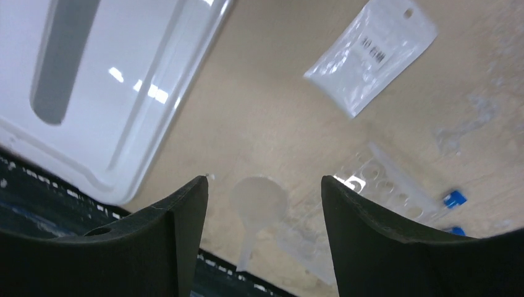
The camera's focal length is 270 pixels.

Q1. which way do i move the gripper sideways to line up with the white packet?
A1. Right

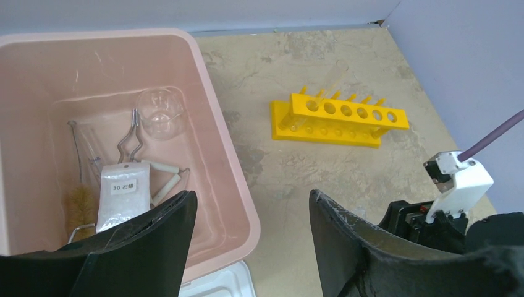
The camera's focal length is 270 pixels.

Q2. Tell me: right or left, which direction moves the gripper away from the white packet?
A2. Right

